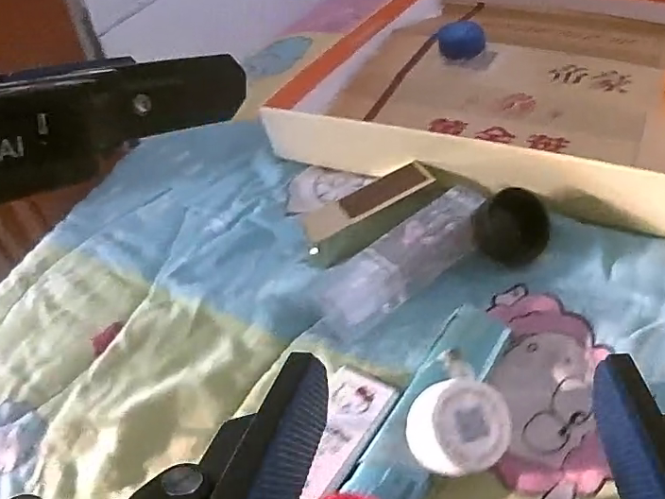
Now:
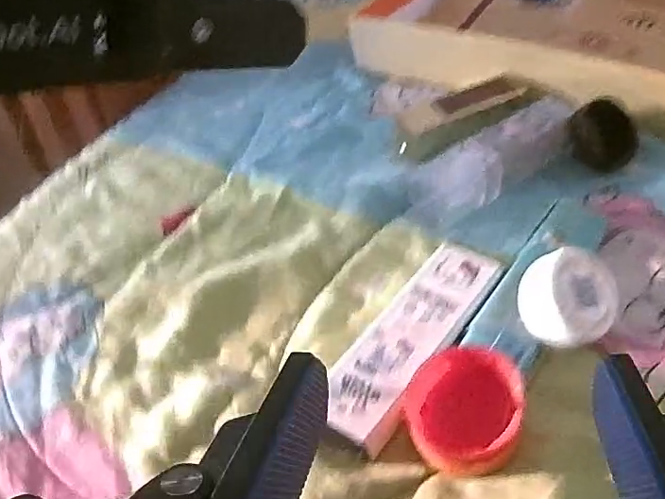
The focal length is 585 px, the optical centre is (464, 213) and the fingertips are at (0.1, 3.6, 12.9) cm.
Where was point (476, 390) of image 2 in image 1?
out of view
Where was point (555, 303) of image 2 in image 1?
[438, 440]
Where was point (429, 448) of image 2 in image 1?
out of view
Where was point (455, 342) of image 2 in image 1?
[346, 478]
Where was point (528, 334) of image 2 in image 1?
[419, 465]
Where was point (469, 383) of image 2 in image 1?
out of view
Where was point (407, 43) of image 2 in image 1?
[318, 132]
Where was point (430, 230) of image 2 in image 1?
[334, 346]
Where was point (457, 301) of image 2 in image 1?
[351, 432]
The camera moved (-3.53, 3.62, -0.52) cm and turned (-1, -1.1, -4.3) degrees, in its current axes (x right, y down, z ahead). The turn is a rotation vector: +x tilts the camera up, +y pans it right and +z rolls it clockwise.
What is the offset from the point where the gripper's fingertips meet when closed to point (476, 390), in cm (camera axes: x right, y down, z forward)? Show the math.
In image 1: out of view, so can't triangulate
Depth by eye ≈ 14.7 cm
Right of the camera ≈ 0.3 cm
Down from the camera ≈ 4.6 cm
From the fingertips = (right, down, depth) - fingertips = (0.3, 4.6, 14.7) - (0.1, 3.6, 12.9) = (0.2, 1.0, 1.8) cm
Is that point where the fingertips would close? maybe
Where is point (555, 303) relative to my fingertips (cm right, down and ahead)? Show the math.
In image 1: (438, 440)
Lens distortion: too large to triangulate
Depth by eye ≈ 16.5 cm
Right of the camera = (x - centre x) * depth / focal length = (555 - 464) * 16.5 / 585 = 2.6 cm
Down from the camera = (y - centre y) * depth / focal length = (303 - 213) * 16.5 / 585 = 2.5 cm
From the fingertips = (right, down, depth) - fingertips = (2.6, 2.5, 16.5) - (0.1, 3.6, 12.9) = (2.5, -1.1, 3.6) cm
Is that point where the fingertips would close? no
